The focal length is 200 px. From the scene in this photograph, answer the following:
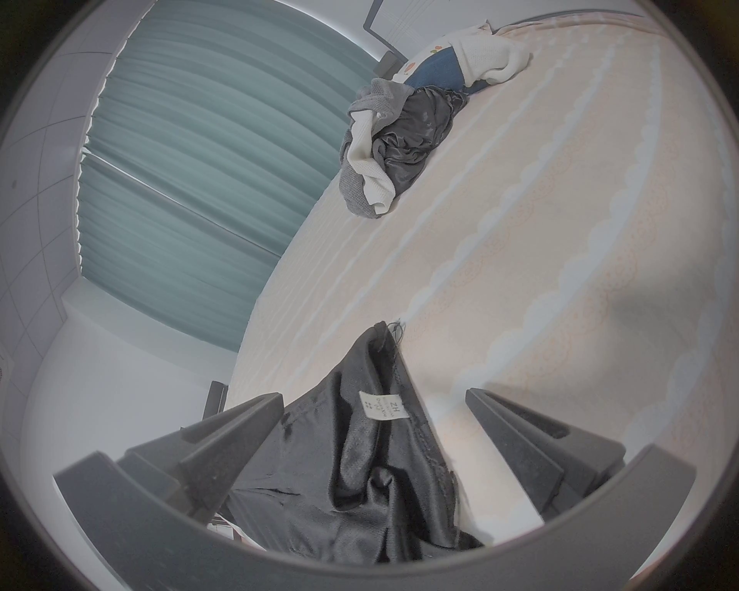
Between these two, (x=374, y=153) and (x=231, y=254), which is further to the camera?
(x=231, y=254)

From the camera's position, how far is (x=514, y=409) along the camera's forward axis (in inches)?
2.43

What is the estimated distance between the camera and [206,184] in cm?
114.7

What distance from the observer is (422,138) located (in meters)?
0.240

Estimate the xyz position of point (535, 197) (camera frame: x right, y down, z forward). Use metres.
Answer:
(0.119, -0.070, 0.108)

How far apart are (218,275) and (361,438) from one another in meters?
2.119

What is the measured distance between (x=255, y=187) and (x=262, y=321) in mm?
1143

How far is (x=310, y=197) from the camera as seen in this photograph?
1440 millimetres

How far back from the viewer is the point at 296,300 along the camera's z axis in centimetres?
46.0

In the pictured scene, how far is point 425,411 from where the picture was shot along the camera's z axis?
0.116 meters

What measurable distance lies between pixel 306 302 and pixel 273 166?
54.90 inches

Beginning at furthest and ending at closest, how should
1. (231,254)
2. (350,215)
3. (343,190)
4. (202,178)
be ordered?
(231,254) > (202,178) > (350,215) > (343,190)

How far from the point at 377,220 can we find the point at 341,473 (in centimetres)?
30.5

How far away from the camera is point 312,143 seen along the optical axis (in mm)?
1186

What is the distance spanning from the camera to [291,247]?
1.062m

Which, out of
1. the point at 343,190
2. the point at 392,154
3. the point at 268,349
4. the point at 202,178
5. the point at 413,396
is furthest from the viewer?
the point at 202,178

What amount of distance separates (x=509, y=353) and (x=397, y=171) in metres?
0.260

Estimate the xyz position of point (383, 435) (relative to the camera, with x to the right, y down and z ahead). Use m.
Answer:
(0.010, 0.093, 0.117)

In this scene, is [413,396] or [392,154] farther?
[392,154]

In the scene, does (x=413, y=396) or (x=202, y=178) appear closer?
(x=413, y=396)

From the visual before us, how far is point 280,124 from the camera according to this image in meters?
1.050

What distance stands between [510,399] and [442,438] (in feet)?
0.150

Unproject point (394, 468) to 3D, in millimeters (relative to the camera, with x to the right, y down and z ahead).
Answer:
(16, 107, 100)
